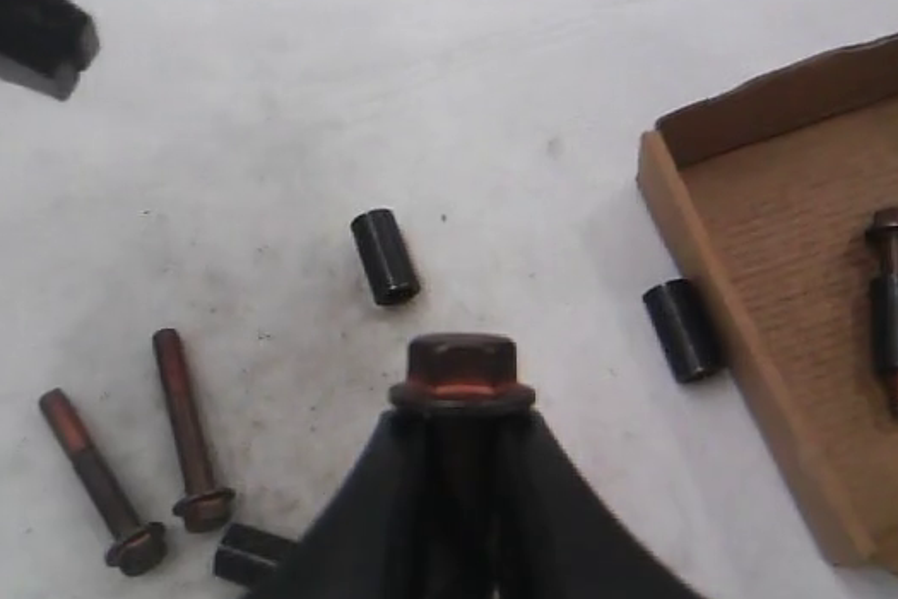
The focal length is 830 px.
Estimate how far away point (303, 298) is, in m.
0.323
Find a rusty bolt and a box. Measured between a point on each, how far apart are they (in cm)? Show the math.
Rusty bolt: at (459, 370), depth ≈ 11.1 cm
Box: at (767, 177), depth ≈ 33.1 cm
Offset across the image ≈ 12.8 cm
Depth offset = 33.1 - 11.1 = 22.0 cm
Straight-line distance = √(offset across the image² + depth offset²) = √(12.8² + 22.0²) = 25.5 cm
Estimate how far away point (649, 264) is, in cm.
32.1
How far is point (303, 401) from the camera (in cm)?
30.8
